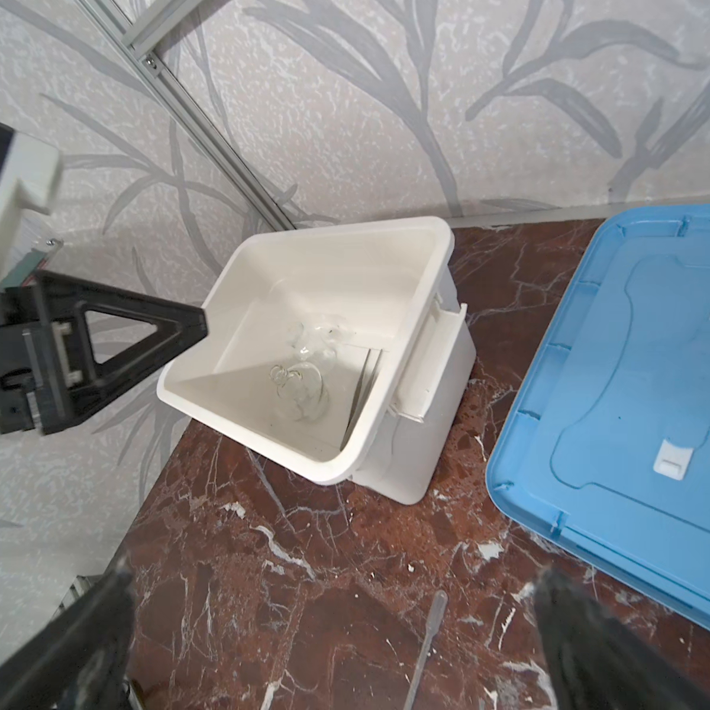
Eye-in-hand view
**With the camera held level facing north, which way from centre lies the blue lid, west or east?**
East.

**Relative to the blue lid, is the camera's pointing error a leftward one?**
Yes.

